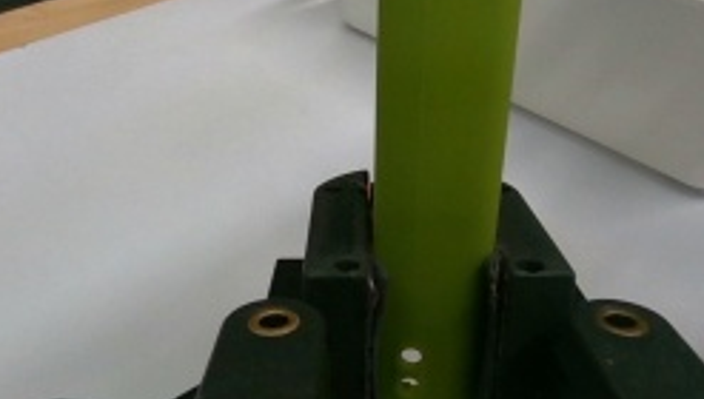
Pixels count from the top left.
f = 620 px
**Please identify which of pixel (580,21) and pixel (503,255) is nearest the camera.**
pixel (503,255)

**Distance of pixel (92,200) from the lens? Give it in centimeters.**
29.0cm

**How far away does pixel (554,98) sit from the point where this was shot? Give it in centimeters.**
34.0cm

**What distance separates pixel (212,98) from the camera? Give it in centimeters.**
35.8cm

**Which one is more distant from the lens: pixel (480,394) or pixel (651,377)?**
pixel (480,394)

